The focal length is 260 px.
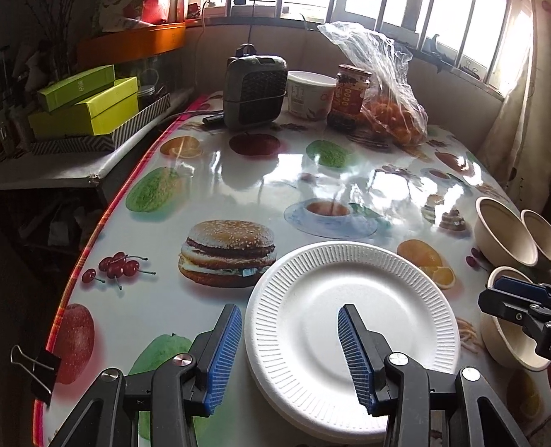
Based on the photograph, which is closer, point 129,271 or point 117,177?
point 129,271

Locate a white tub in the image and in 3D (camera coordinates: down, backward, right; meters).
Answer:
(310, 92), at (-0.262, -0.457, 0.066)

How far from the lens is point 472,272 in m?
0.25

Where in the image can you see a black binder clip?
(39, 372)

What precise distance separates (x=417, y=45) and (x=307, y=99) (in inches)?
18.14

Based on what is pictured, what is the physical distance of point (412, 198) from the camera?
0.34m

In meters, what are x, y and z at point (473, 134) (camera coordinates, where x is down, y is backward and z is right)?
(-0.335, -0.655, 0.685)

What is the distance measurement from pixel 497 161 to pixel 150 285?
1.00 m

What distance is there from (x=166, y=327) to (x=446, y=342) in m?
0.23

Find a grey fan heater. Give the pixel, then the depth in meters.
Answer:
(254, 88), 0.374 meters

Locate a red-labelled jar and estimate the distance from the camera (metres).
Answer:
(349,97), 0.424 metres

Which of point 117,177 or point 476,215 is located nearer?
point 476,215

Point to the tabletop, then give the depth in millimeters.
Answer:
(248, 175), 332 millimeters

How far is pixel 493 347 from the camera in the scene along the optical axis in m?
0.15

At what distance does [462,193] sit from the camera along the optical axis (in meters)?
0.38

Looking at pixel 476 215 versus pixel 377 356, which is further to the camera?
pixel 476 215

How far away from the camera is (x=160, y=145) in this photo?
381 millimetres

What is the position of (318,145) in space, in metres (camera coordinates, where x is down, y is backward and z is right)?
(-0.134, -0.415, 0.071)

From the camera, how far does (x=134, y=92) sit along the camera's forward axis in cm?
42.7

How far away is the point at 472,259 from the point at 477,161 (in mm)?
402

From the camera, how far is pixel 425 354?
0.15 meters

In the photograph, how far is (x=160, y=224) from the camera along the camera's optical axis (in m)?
0.26
